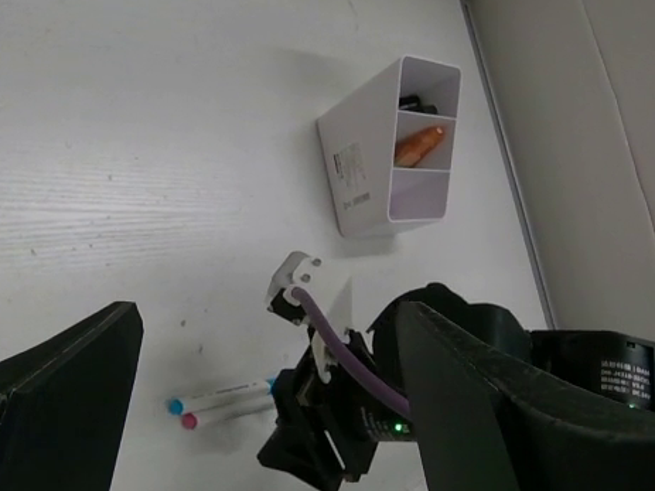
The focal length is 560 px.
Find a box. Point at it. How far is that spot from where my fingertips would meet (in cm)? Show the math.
Where the fingertips would meet: at (266, 313), depth ≈ 14.9 cm
Box: at (358, 174), depth ≈ 56.5 cm
Ahead = object depth - fingertip depth = 56.5 - 14.9 = 41.6 cm
Right of the fingertips ≈ 7.8 cm
Down from the fingertips ≈ -9.6 cm
Total distance = √(ahead² + right² + down²) = √(41.6² + 7.8² + (-9.6)²) = 43.4 cm
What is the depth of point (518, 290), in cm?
77.3
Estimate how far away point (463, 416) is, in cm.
9.5
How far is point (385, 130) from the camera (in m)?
0.528
